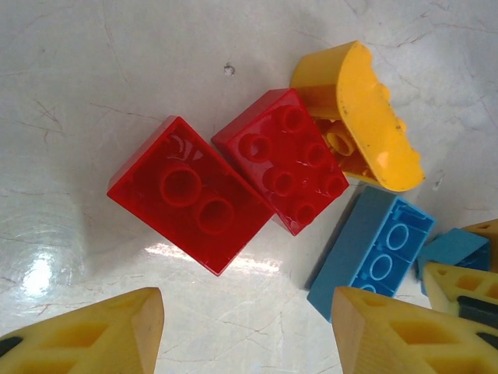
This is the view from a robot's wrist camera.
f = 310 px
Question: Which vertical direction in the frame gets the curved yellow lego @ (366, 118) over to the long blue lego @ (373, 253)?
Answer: Down

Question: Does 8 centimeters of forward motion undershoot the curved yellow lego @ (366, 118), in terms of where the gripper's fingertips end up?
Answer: No

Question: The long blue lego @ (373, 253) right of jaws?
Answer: Yes

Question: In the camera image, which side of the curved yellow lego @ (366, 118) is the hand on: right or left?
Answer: Left

